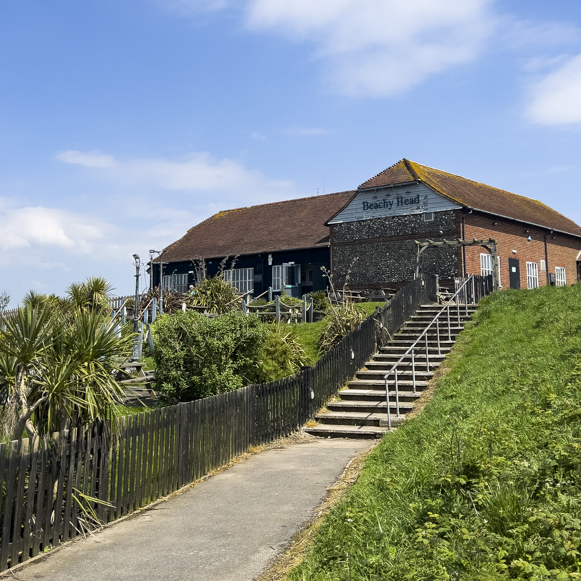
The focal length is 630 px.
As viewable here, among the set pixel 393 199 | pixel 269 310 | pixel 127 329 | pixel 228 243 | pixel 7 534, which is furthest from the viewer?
pixel 228 243

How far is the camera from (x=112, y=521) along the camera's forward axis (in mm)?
8055

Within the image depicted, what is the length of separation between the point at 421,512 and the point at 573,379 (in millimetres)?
4532

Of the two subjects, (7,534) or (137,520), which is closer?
(7,534)

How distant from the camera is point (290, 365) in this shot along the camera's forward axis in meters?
16.4

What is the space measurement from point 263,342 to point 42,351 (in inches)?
324

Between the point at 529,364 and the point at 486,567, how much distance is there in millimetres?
8750

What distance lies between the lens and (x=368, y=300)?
31.2m

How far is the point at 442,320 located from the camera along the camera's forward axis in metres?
21.3

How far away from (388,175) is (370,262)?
16.8 ft

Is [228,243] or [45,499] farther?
[228,243]

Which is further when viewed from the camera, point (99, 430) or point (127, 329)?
point (127, 329)

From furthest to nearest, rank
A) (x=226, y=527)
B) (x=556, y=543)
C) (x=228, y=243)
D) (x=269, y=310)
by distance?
(x=228, y=243)
(x=269, y=310)
(x=226, y=527)
(x=556, y=543)

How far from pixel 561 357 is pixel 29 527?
369 inches

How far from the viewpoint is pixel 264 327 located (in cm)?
1597

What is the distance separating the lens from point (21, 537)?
6768 mm

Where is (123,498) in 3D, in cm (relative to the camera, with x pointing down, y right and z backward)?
(280, -226, -829)

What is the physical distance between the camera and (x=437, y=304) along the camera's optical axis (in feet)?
77.0

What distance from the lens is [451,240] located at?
3276 cm

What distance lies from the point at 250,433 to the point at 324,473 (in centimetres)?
238

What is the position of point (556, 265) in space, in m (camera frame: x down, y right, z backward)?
(-1.59, 16.93, -40.07)

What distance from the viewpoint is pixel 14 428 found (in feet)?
25.0

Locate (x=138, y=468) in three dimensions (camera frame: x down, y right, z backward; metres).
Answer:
(2.49, -2.12, -8.61)
